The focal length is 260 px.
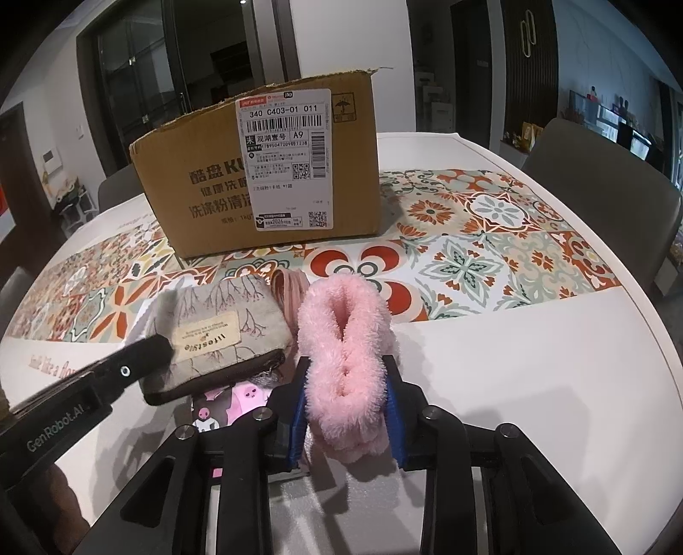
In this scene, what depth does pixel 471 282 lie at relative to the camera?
192 mm

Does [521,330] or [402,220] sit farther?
[402,220]

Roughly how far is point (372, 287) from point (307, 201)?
0.408 feet

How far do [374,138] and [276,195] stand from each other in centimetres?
9.5

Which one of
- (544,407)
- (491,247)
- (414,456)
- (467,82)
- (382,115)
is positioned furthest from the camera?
(467,82)

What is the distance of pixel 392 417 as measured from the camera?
0.080 meters

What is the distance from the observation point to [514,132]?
5.601 feet

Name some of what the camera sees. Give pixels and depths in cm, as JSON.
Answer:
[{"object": "pouch", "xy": [218, 337], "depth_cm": 13.4}, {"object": "bench", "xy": [534, 384], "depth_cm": 12.6}]

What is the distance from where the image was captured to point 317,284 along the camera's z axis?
13.0cm

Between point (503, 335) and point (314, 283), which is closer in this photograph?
point (314, 283)

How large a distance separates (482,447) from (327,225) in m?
0.211

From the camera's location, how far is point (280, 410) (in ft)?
0.254

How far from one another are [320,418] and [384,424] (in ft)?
0.087

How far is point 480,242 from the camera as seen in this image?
226 mm

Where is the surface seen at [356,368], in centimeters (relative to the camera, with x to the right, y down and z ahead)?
(0.4, 2.8, 9.5)

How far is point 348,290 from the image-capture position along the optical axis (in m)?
0.127

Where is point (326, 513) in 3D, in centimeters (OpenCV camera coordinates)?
(-0.9, 10.8, 9.6)

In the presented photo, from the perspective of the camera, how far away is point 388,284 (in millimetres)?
201
